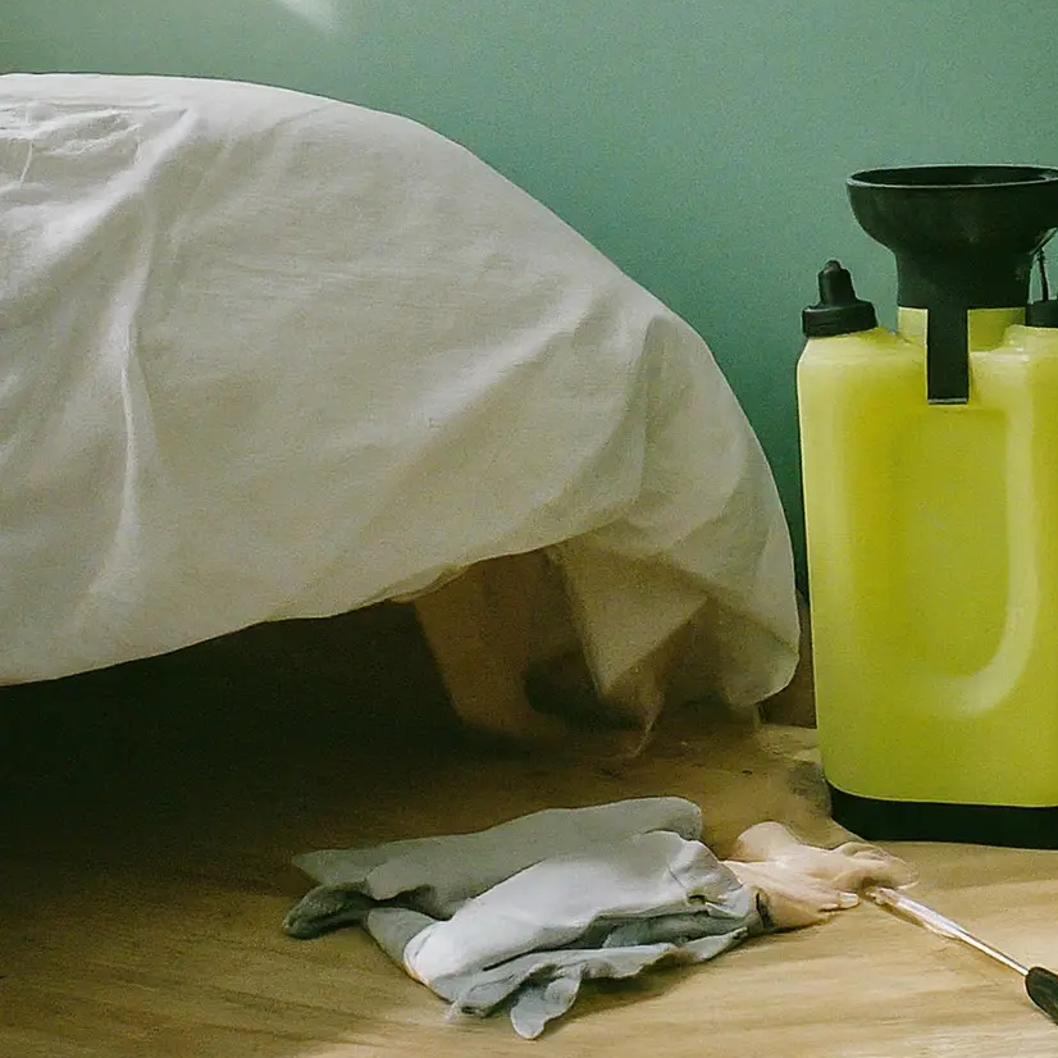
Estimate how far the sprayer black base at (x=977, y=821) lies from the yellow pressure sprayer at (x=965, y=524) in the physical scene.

22cm or so.

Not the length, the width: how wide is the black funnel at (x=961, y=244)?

I'd put it at 17cm.

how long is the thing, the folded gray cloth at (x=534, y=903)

Around 31cm, longest side.

